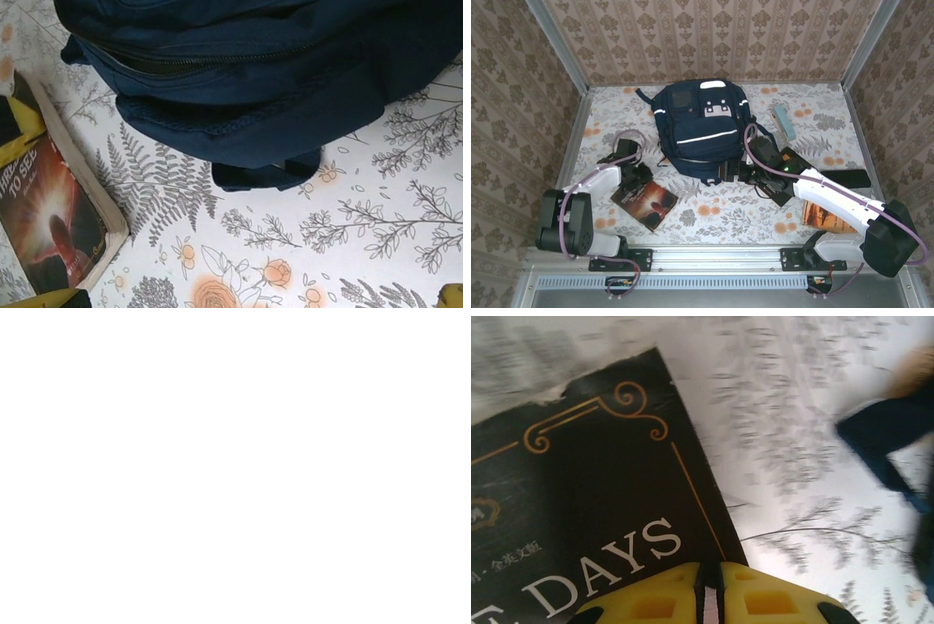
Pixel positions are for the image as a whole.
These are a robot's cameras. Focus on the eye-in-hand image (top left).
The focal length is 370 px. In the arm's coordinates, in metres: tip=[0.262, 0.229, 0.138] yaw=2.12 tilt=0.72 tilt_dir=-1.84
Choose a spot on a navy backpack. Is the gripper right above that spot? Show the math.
Navy backpack: at (284, 23)
Where the gripper would land: (378, 240)
Offset right in the image: about -0.013 m
Offset up in the image: about 0.094 m
Image right, in the arm's axes = (cos(yaw), sin(yaw)) = (cos(2.12), sin(2.12)) = (-0.522, 0.853)
Image up, in the arm's axes = (-sin(yaw), cos(yaw)) = (-0.853, -0.522)
Move = offset right * image right + offset up * image up = -0.013 * (-0.522, 0.853) + 0.094 * (-0.853, -0.522) = (-0.073, -0.060) m
Target = tip + move = (0.262, 0.229) + (-0.073, -0.060) = (0.189, 0.169) m
Length of the move = sqrt((-0.073)^2 + (-0.060)^2) = 0.094 m
Lined up (within 0.02 m)? 0.094 >= 0.02, so no
